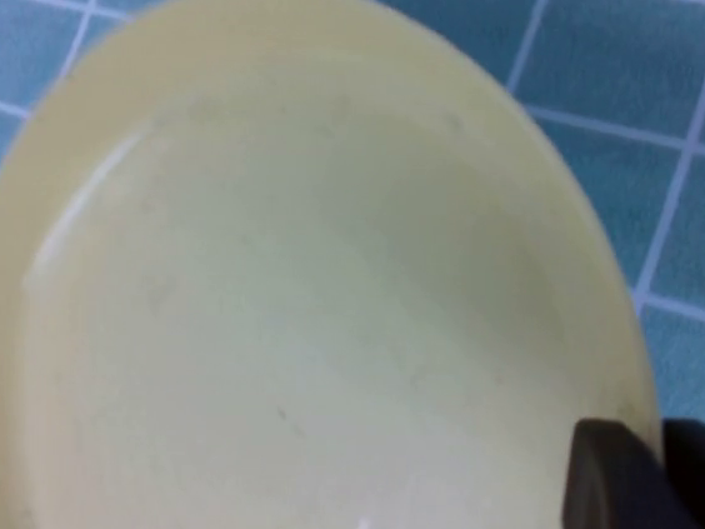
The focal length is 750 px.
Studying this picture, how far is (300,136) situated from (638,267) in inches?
3.41

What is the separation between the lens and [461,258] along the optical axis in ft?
0.53

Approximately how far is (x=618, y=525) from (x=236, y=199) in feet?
0.40

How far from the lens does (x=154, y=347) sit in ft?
0.62

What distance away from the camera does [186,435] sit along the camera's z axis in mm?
183

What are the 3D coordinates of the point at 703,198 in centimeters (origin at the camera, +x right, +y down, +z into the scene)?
(8.3, -1.6, 18.3)

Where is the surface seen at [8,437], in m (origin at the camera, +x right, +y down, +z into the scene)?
(-0.090, 0.045, 0.197)

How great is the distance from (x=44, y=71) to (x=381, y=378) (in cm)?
15.7

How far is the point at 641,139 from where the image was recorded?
0.19m

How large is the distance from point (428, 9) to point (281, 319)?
97 mm

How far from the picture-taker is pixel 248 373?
0.584 ft

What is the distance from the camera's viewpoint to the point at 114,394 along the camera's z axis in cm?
19.2

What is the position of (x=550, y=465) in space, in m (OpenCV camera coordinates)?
(0.039, 0.040, 0.151)

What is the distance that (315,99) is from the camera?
171 mm

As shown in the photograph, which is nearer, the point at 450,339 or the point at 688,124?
the point at 450,339

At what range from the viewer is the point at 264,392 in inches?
6.92

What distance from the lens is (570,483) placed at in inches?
4.56

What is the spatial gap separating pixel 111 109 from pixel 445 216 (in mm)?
89

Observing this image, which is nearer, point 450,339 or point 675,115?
point 450,339
